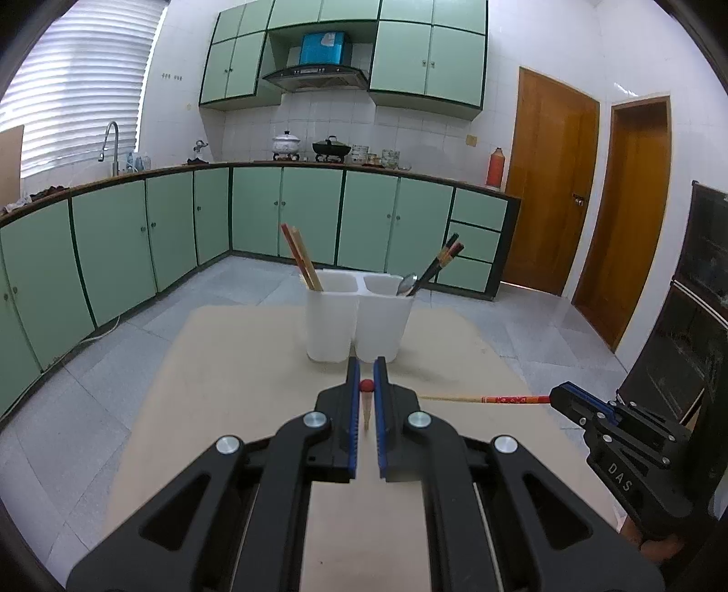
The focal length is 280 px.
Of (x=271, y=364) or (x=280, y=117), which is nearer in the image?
(x=271, y=364)

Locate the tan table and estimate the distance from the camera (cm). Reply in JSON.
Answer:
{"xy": [237, 364], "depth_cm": 37.8}

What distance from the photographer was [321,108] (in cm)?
204.3

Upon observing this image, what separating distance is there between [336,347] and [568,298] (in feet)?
9.133

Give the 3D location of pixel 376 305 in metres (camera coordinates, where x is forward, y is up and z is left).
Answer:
(0.378, -0.010, -0.013)

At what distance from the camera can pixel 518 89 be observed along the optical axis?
63.60 inches

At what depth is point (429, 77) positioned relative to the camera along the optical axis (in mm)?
1427

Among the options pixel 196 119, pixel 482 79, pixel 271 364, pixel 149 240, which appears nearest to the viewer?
pixel 271 364

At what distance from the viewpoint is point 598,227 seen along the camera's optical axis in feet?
6.035

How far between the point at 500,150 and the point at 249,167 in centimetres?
194.5

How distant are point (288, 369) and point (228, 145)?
2859mm

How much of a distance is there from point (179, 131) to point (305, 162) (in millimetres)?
1255

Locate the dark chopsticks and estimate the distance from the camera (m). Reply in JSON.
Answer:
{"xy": [436, 264], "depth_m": 0.353}

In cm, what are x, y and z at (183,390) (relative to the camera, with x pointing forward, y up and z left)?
(31.0, -12.6, 25.2)

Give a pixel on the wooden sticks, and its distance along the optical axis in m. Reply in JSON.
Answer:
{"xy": [303, 257], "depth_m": 0.318}

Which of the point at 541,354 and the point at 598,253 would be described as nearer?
the point at 541,354

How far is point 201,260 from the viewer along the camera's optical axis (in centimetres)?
179.7

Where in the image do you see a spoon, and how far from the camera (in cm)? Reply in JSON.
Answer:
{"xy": [406, 285], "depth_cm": 41.4}

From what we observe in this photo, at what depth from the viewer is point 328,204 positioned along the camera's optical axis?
187.5 centimetres

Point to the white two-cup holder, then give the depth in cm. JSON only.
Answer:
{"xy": [360, 319], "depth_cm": 39.2}

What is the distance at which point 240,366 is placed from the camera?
37.5cm

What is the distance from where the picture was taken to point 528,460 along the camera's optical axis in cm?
5.4
